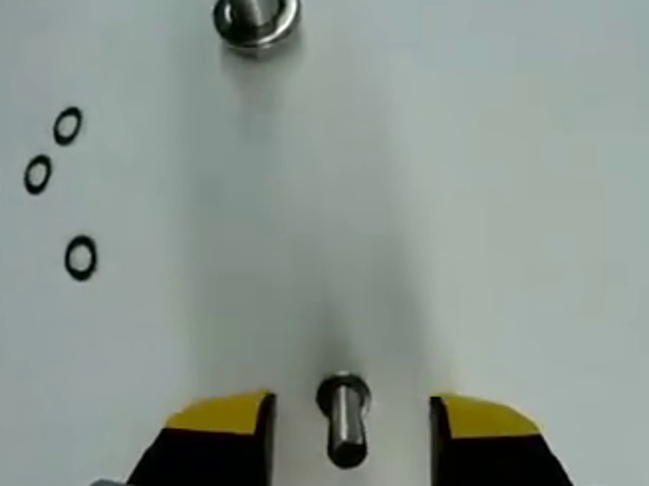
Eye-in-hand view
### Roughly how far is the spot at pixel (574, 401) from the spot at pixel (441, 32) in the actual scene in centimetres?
16.8

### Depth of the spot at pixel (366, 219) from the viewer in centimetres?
15.4

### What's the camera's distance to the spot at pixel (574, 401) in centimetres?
14.3

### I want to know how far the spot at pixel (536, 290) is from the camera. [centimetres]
14.9

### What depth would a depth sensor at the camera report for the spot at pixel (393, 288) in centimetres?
15.1

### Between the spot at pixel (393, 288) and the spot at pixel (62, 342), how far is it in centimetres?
14.1

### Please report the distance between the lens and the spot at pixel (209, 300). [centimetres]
15.3

